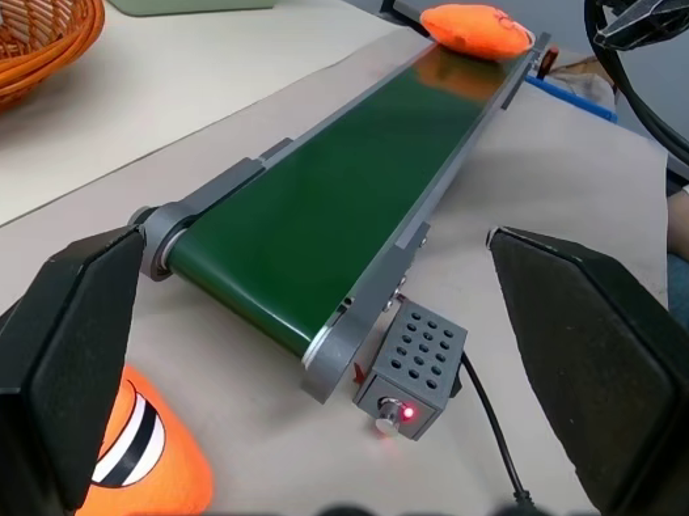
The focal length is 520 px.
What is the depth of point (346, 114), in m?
0.371
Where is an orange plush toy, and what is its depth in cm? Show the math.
Location: (480, 32)
Endpoints: (420, 19), (533, 41)
Size in the image = sqrt((533 - 420)^2 + (41 - 19)^2) = 115 px
Actual size ≈ 12.1 cm
Depth = focal length * actual size / size in the image = 520 * 12.1 / 115 = 54.7 cm
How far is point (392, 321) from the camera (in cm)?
27.4
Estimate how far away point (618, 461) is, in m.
0.066
